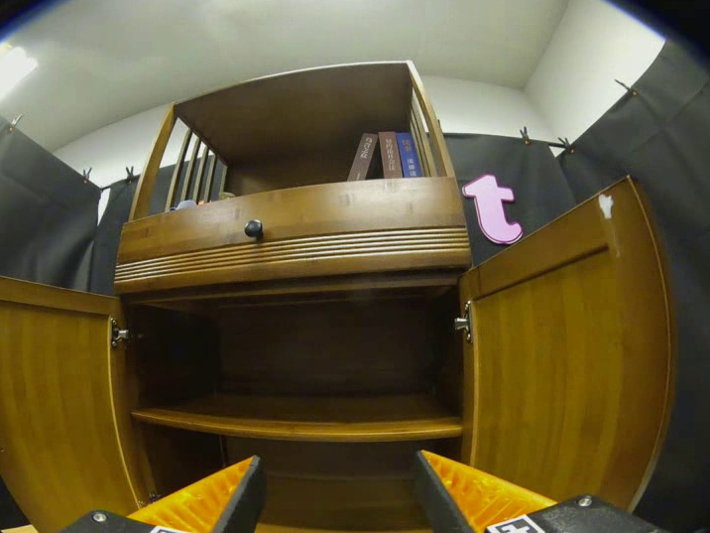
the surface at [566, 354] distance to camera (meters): 0.184
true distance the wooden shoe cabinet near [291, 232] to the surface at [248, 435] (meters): 0.343
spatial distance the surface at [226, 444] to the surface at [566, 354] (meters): 0.906
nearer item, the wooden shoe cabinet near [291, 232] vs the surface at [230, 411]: wooden shoe cabinet near [291, 232]
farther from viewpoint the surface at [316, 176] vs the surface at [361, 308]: surface at [316, 176]
